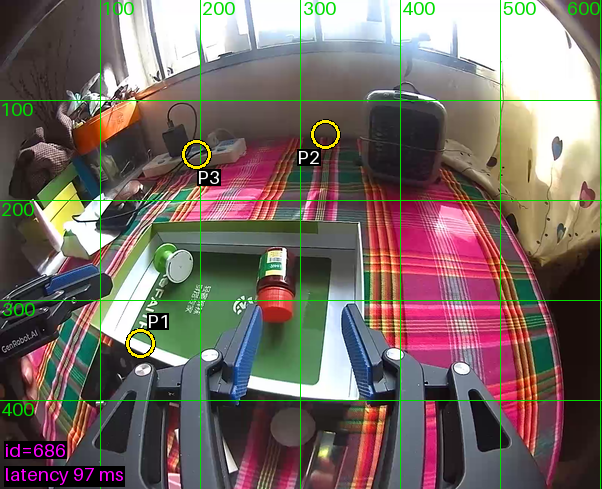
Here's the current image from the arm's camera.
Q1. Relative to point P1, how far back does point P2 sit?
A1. 290 millimeters

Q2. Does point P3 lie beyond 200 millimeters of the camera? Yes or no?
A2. yes

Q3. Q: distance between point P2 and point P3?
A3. 278 millimeters

